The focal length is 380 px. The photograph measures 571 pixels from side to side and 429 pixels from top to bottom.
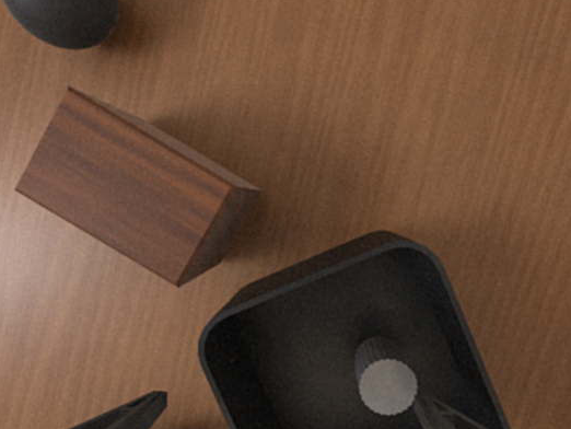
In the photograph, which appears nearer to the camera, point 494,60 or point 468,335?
point 468,335

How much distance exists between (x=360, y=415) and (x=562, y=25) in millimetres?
191

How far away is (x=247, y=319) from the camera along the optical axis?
0.566 feet

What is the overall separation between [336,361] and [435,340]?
1.79 inches

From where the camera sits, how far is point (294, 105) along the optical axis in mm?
170

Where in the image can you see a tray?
(311, 374)

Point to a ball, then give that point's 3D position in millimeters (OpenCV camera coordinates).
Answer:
(61, 3), at (-79, -74, 144)

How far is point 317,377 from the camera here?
17.0 centimetres

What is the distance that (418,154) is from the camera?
16.5cm

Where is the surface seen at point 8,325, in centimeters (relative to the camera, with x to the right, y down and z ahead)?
(-13.0, 5.3, 18.8)

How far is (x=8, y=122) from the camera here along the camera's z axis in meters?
0.184

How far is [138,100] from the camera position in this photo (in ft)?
0.583

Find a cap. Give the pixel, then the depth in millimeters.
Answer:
(384, 375), 142 millimeters

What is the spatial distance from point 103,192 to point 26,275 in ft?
0.309

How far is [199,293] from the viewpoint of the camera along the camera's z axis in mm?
178

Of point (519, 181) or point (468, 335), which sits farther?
point (519, 181)

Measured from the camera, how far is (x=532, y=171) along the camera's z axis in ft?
0.527

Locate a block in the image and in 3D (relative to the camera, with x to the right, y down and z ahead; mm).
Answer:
(136,188), at (-47, -8, 124)

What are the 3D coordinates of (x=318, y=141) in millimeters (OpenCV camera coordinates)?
(15, -32, 170)

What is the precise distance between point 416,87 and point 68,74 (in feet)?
0.506
